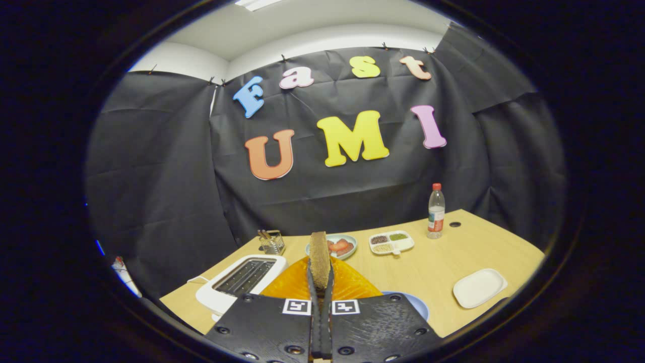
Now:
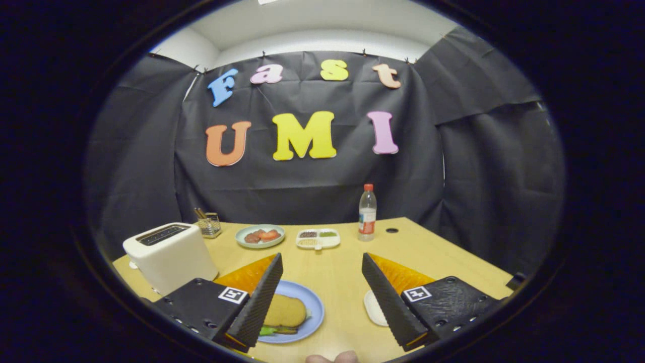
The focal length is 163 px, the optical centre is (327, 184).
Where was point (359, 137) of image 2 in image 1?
[408, 134]
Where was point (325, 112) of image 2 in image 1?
[370, 111]
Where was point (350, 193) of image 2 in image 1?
[408, 191]
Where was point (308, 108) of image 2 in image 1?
[352, 109]
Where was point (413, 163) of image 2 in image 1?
[459, 153]
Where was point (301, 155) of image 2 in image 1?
[354, 158]
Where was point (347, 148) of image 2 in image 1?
[399, 146]
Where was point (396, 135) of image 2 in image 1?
[442, 127]
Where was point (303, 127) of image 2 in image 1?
[351, 129]
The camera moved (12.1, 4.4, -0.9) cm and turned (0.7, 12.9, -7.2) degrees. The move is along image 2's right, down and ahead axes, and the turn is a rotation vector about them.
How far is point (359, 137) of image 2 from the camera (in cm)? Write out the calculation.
Match in image 1: (408, 134)
Lens distortion: too large to triangulate
Estimated depth ~ 88.5 cm
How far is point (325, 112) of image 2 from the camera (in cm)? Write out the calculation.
Match in image 1: (370, 111)
Lens distortion: too large to triangulate
Estimated depth ~ 87.5 cm
